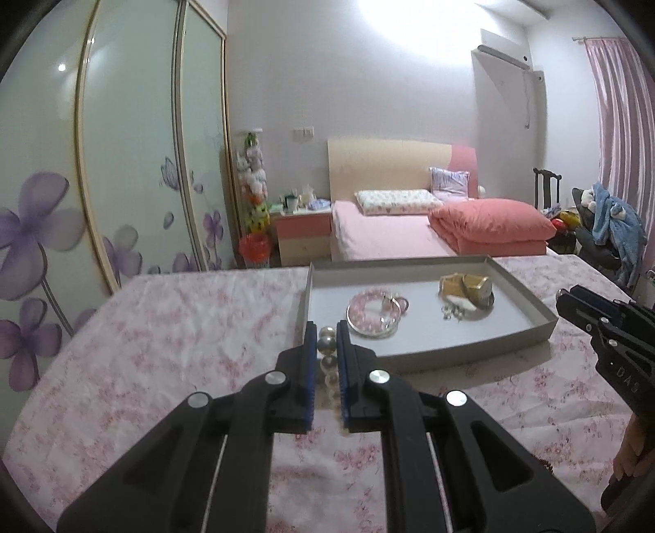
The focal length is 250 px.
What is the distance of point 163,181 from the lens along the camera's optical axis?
108.7cm

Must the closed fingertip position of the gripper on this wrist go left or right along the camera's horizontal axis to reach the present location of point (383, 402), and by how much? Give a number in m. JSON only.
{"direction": "right", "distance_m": 0.017}

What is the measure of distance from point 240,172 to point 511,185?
2.852 meters

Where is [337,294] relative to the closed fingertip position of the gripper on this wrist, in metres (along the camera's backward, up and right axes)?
(-0.250, -0.005, 0.016)

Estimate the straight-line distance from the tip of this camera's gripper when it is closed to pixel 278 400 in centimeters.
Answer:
6.3

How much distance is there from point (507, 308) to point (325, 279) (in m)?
0.295

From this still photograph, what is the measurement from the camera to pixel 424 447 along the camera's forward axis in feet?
0.147

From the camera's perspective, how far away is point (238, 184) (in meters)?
2.146

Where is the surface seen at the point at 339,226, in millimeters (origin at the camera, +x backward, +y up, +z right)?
(-1724, 286, 86)

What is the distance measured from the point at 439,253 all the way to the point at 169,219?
146.5 centimetres

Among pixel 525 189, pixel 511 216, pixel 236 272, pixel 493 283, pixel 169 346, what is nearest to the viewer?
pixel 169 346

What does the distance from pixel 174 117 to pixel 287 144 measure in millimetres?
1102

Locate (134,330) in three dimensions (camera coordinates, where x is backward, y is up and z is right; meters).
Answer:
(-0.299, -0.097, -0.298)

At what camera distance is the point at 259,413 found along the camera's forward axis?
0.188ft

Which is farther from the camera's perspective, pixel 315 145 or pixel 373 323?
pixel 315 145

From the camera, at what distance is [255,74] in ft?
5.600

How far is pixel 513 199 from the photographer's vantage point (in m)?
2.256

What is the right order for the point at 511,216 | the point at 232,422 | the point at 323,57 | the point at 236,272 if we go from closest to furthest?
the point at 232,422
the point at 236,272
the point at 511,216
the point at 323,57

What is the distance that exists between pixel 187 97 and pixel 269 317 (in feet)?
5.363

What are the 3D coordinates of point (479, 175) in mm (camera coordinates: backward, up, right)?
(-2157, 960, 1599)

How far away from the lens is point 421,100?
1856mm

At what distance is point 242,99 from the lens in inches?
71.03

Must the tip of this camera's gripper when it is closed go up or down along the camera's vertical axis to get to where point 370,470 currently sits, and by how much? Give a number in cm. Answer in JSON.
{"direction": "down", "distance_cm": 12.2}

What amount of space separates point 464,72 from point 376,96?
1.066m

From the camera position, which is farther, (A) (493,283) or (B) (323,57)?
(B) (323,57)

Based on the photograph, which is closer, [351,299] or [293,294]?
[351,299]

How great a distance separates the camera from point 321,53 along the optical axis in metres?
1.649
